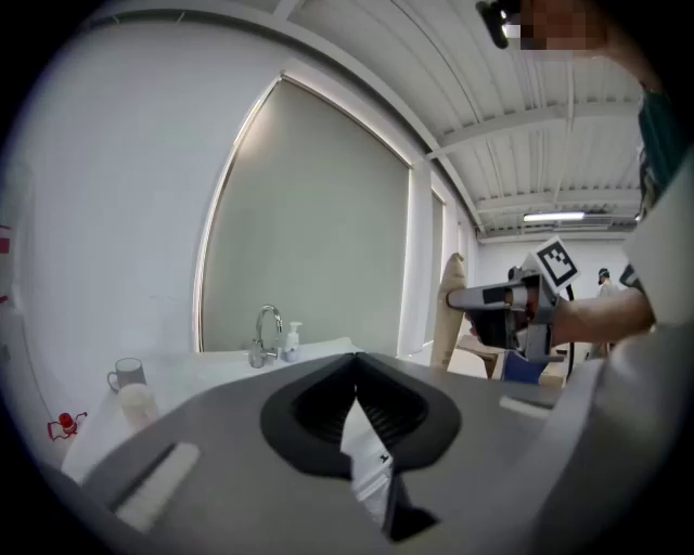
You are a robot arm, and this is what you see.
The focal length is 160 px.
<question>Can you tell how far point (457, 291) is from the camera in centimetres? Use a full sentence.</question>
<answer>In this image, the depth of point (457, 291) is roughly 21.4 cm.</answer>
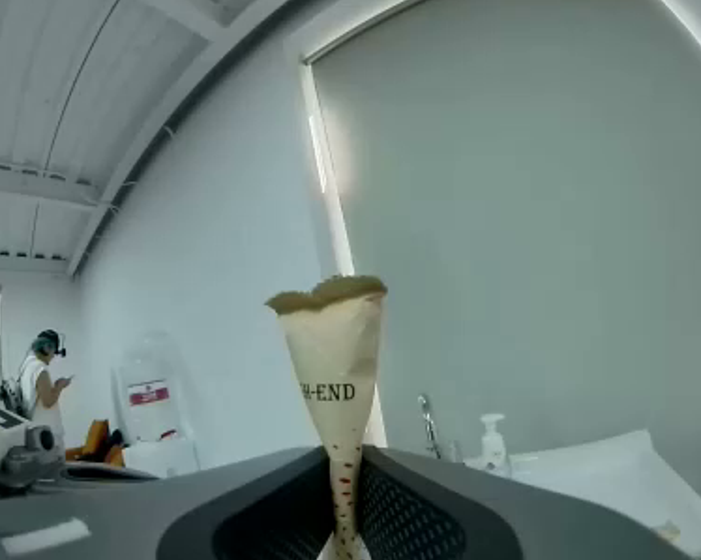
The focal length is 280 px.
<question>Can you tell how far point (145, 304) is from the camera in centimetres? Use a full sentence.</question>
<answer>In this image, the depth of point (145, 304) is roughly 157.8 cm.</answer>
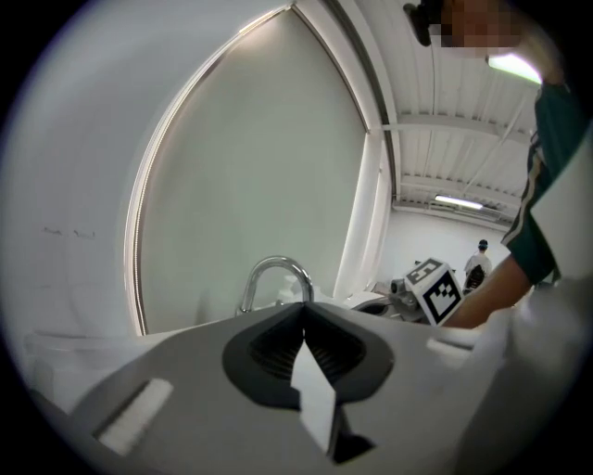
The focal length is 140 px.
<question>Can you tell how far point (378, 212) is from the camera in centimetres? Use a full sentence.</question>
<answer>In this image, the depth of point (378, 212) is roughly 216.7 cm.</answer>
